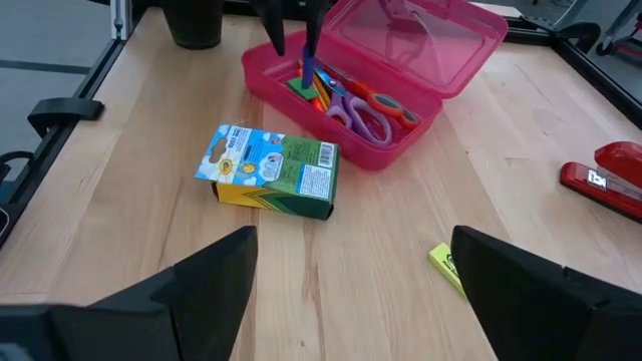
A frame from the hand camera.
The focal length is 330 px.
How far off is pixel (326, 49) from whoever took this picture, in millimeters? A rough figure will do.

about 447 mm

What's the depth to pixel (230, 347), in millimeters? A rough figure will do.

about 85 mm

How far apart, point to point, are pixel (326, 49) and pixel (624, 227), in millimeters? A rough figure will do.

about 401 mm

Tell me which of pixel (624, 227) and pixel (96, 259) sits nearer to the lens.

pixel (96, 259)

